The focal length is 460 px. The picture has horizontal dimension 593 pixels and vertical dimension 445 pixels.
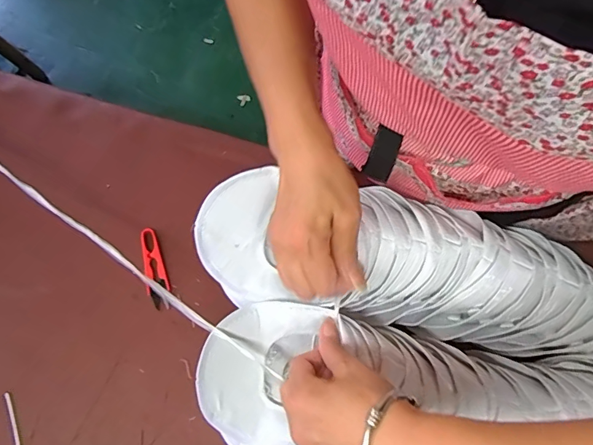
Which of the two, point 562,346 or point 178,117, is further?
point 178,117

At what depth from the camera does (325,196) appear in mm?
361

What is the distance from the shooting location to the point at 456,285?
46.5 cm

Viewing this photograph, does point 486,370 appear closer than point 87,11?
Yes

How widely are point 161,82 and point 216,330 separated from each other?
1.329 m

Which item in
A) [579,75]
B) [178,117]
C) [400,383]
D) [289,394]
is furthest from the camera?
[178,117]

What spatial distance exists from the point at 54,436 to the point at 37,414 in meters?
0.032

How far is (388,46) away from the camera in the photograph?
221 millimetres

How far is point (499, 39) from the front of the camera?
0.166 meters

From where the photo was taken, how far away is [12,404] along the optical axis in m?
0.494

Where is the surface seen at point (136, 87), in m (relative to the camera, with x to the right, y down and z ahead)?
(-0.545, -0.460, 1.537)

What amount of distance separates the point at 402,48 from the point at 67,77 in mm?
1596

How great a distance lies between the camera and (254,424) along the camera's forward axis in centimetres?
42.6

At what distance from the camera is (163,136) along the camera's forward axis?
0.620 m

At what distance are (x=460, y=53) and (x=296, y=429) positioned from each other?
27.7 cm

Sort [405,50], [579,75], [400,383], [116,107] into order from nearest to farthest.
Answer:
[579,75]
[405,50]
[400,383]
[116,107]

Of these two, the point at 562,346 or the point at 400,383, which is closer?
the point at 400,383

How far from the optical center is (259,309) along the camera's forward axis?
1.462 feet

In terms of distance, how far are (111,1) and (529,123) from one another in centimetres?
175.6

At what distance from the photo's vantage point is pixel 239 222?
0.447m

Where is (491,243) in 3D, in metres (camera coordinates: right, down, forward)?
(0.196, 0.021, 0.476)

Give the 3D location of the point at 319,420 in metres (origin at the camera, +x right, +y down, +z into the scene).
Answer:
(0.016, 0.142, 0.331)

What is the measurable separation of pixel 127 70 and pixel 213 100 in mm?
324
